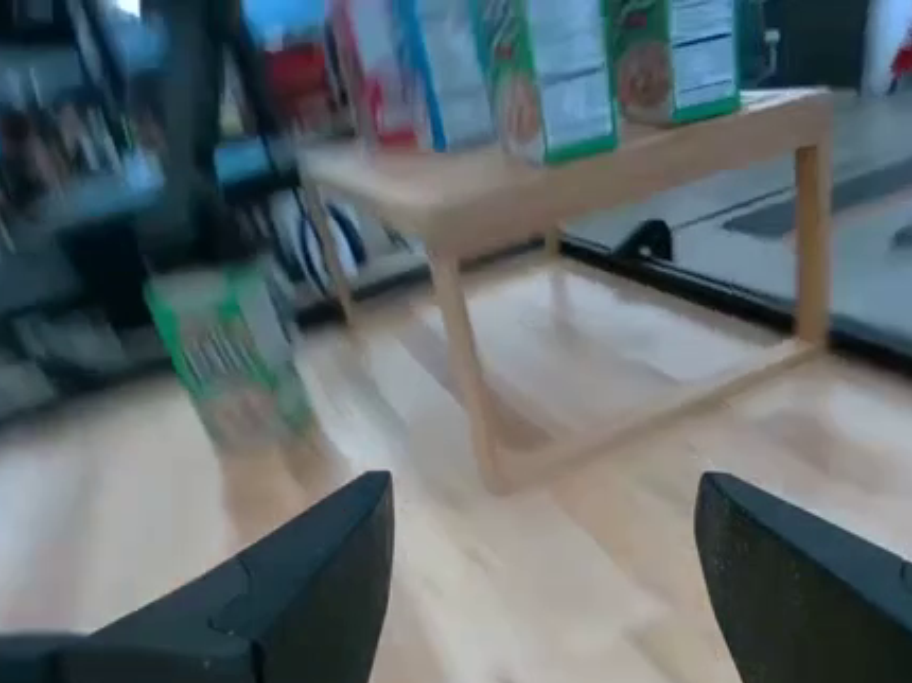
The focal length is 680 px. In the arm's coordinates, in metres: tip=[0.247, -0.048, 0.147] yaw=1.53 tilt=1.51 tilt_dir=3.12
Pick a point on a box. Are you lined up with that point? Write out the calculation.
Box: at (541, 34)
Where the gripper would land, going straight down: below the picture
Offset right in the picture ≈ 0.034 m
Offset up in the picture ≈ 0.275 m
Picture right, in the arm's axes = (cos(yaw), sin(yaw)) = (cos(1.53), sin(1.53)) = (0.041, 0.999)
Picture up, in the arm's axes = (-sin(yaw), cos(yaw)) = (-0.999, 0.041)
Move = offset right × picture right + offset up × picture up = 0.034 × (0.041, 0.999) + 0.275 × (-0.999, 0.041) = (-0.273, 0.045) m
New position = tip + move = (0.247, -0.048) + (-0.273, 0.045) = (-0.026, -0.003) m
Length of the move = √((-0.273)² + 0.045²) = 0.277 m
Lined up (within 0.02 m)? 0.277 ≥ 0.02, so no
